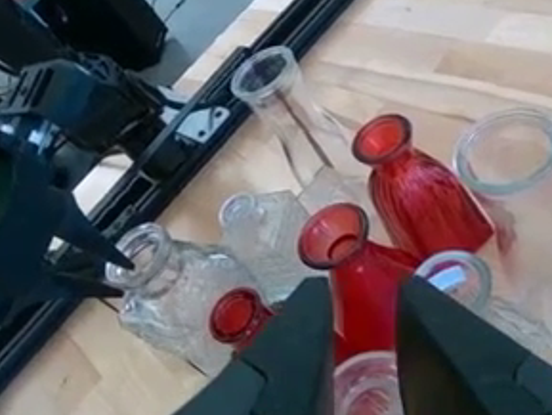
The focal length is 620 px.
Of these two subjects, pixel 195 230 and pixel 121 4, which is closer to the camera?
pixel 195 230

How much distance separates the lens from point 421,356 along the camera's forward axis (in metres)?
0.087

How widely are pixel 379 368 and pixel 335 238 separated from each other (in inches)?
4.00

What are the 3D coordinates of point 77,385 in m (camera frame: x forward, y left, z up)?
(0.611, 0.191, -0.172)

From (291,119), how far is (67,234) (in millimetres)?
169

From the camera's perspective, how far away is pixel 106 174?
82.7cm

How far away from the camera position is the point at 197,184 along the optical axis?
0.712m

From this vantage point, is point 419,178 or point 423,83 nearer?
point 419,178

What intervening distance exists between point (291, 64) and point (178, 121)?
0.325m

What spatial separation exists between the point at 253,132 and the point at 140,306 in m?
0.363

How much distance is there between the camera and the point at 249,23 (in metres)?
0.888

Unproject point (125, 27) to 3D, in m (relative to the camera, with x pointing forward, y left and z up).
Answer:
(2.850, 0.681, 0.819)

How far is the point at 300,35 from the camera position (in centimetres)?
75.8

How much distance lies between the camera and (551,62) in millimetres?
530

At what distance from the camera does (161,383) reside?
0.550 metres

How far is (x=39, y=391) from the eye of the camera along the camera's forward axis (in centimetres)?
63.6

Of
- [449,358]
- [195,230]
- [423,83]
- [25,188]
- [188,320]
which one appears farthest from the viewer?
[195,230]
